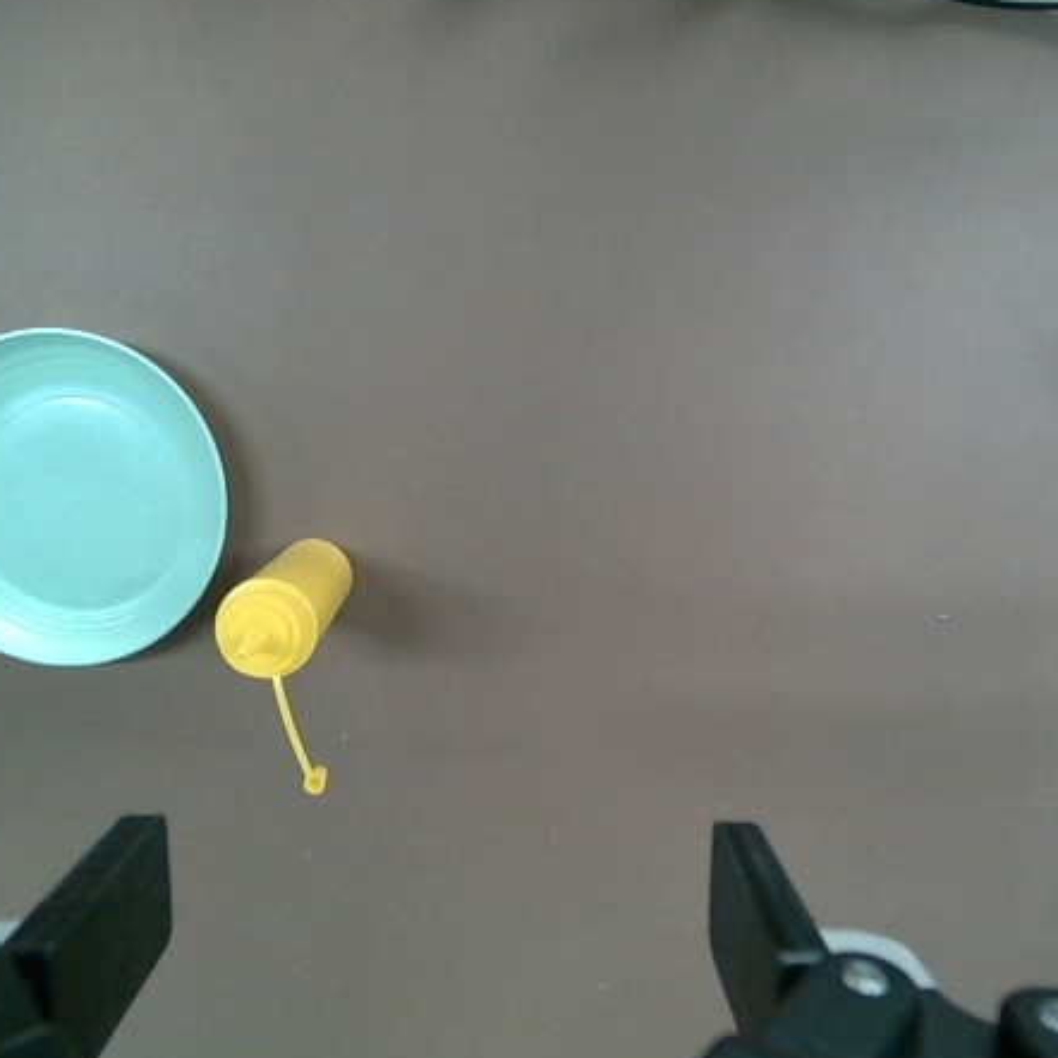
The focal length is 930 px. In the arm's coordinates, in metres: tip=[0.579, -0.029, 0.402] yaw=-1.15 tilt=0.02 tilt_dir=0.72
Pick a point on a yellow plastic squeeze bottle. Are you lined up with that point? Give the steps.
Yellow plastic squeeze bottle: at (276, 613)
Where the gripper would land: (489, 539)
Gap right in the image ≈ -0.095 m
Gap up in the image ≈ -0.014 m
Image right, in the arm's axes = (cos(yaw), sin(yaw)) = (cos(-1.15), sin(-1.15)) = (0.408, -0.913)
Image up, in the arm's axes = (-sin(yaw), cos(yaw)) = (0.913, 0.408)
Move = gap right × image right + gap up × image up = -0.095 × (0.408, -0.913) + (-0.014) × (0.913, 0.408) = (-0.052, 0.081) m
Target = tip + move = (0.579, -0.029) + (-0.052, 0.081) = (0.527, 0.052) m
Length of the move = √((-0.052)² + 0.081²) = 0.096 m
Lined up (within 0.02 m)? 0.096 ≥ 0.02, so no
